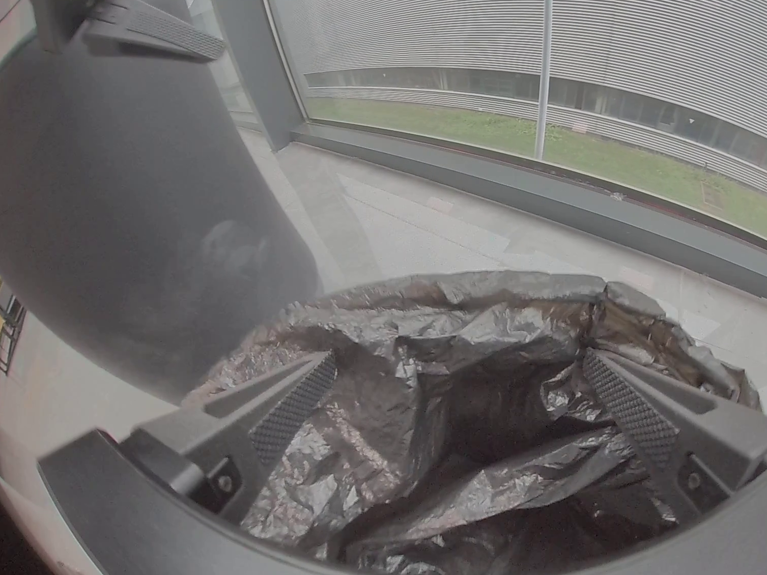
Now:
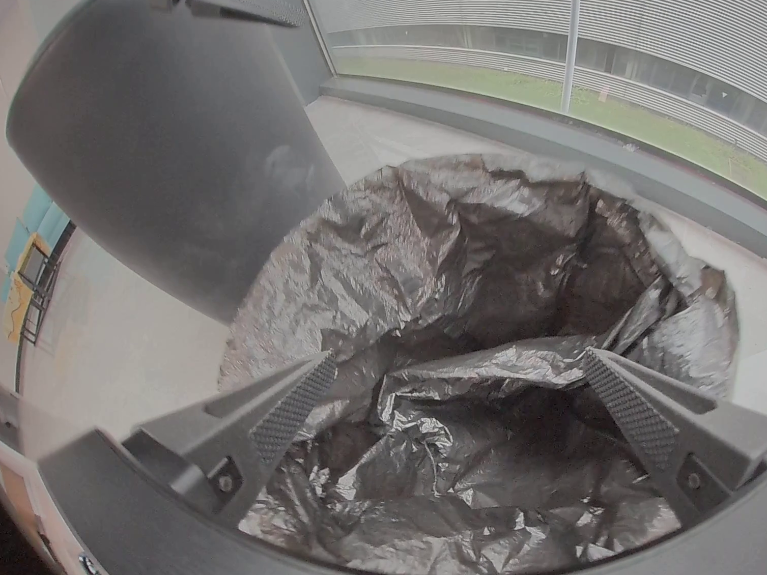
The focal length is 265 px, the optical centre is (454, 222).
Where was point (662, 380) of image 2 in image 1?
on the gripper
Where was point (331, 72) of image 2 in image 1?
[303, 117]
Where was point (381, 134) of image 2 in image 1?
[351, 186]
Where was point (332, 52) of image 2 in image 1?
[308, 94]
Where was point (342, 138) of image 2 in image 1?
[310, 189]
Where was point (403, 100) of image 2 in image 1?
[375, 149]
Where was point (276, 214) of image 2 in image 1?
[219, 302]
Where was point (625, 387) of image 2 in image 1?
on the gripper
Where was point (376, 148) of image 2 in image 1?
[346, 203]
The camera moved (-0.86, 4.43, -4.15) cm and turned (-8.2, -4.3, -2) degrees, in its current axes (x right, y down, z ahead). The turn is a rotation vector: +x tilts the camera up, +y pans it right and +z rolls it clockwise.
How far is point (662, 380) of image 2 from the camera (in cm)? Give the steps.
In image 1: it moves with the camera, so can't triangulate
Estimated depth ~ 5.8 cm
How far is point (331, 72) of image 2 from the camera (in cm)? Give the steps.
In image 1: (303, 117)
Lens distortion: too large to triangulate
Estimated depth ~ 85.2 cm
